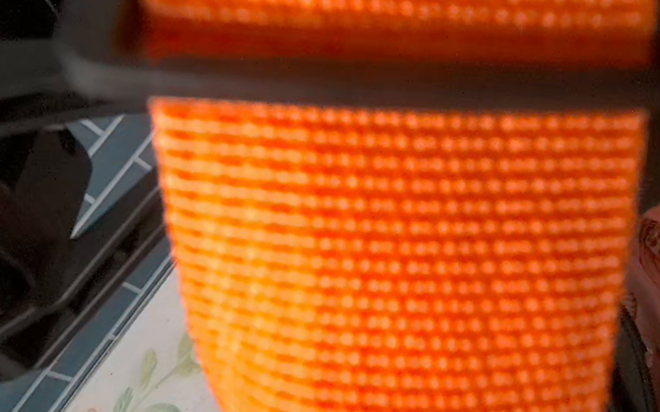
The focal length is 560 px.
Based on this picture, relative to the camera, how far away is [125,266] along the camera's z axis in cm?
12.2

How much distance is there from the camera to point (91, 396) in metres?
0.65

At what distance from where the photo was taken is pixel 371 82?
0.156 feet

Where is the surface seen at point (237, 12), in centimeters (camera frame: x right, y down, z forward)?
(-0.7, -1.5, 4.7)

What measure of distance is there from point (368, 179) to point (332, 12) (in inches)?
0.54

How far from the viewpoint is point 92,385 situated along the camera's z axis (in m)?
0.65

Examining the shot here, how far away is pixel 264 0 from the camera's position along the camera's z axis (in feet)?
0.15

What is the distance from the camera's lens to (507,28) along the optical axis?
0.154ft

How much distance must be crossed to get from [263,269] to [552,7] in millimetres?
34

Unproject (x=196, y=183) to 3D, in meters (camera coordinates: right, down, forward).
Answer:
(-0.012, -0.002, 0.052)

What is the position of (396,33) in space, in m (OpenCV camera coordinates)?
(0.006, -0.014, 0.048)

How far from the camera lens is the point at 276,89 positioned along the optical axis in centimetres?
4.8

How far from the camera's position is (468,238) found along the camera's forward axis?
0.05 m

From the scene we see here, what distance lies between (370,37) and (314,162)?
0.036 feet

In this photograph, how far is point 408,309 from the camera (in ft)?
0.17
